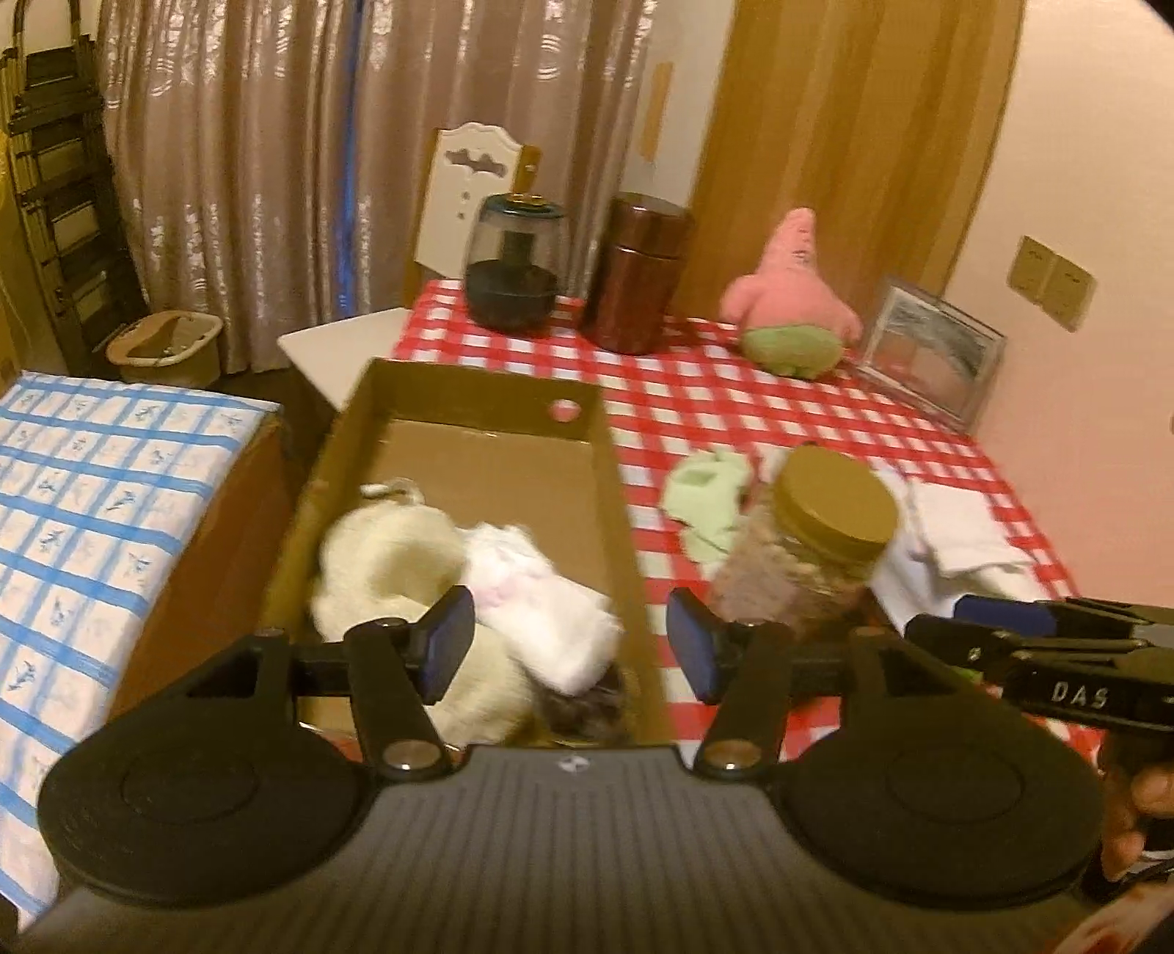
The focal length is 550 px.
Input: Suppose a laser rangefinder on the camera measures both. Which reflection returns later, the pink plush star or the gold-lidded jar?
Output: The pink plush star.
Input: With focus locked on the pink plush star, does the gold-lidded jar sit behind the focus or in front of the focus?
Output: In front of the focus.
